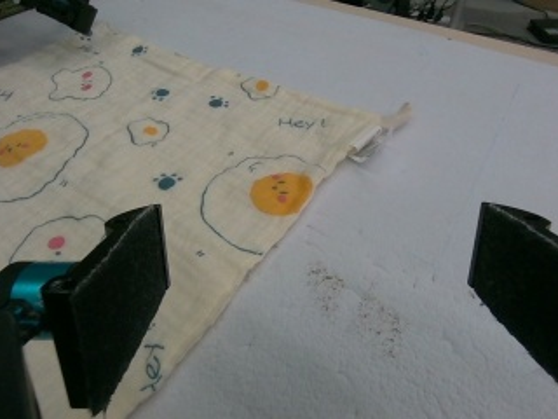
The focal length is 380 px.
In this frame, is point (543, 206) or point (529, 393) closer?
point (529, 393)

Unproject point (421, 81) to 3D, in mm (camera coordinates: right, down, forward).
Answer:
(112, -101, 298)

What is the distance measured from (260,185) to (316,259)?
0.059 metres

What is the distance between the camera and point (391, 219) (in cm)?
20.3

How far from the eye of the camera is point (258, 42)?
1.135 feet

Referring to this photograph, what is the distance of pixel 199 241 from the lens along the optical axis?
0.194 meters

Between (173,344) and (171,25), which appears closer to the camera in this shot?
(173,344)

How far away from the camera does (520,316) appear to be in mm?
82

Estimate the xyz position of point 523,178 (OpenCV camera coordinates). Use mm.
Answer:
(145, -18, 223)

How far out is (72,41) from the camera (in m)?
0.354

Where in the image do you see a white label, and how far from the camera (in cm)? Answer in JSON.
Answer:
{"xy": [367, 145], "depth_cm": 24.5}

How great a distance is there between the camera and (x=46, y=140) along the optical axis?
0.251 metres

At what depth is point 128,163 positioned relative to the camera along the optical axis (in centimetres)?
23.5

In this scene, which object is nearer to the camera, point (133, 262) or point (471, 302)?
point (133, 262)

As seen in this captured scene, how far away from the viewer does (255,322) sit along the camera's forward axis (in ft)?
0.540

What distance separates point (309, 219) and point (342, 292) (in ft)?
0.151

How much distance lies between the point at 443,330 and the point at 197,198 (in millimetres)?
141

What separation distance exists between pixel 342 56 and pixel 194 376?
279 mm
